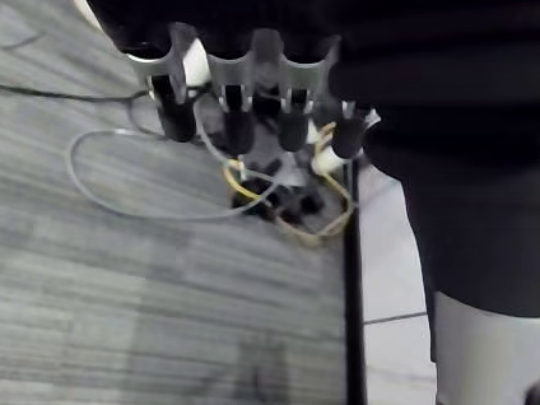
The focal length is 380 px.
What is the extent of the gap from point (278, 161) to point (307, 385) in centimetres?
47.8

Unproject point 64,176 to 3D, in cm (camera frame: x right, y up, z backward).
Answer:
(-33.9, 4.2, -64.2)

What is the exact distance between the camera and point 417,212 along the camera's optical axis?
0.072 metres

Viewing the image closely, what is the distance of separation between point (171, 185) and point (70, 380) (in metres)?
0.368

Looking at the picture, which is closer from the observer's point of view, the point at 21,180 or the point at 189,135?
the point at 189,135

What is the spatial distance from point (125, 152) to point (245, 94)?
0.611 meters

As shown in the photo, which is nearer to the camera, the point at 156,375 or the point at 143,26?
the point at 143,26

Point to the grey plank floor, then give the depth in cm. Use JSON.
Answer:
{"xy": [4, 241], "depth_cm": 55.6}

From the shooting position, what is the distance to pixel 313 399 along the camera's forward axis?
742 millimetres

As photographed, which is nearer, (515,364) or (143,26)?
(515,364)

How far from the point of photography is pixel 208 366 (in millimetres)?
651

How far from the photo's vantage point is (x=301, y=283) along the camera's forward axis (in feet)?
2.762

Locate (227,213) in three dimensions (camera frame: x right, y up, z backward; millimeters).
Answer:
(-87, -23, -796)

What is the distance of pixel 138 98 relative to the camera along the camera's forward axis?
0.789m

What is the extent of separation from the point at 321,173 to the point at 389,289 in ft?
1.067

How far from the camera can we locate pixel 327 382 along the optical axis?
2.556 ft

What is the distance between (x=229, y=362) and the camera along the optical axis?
2.217ft

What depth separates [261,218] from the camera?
845mm
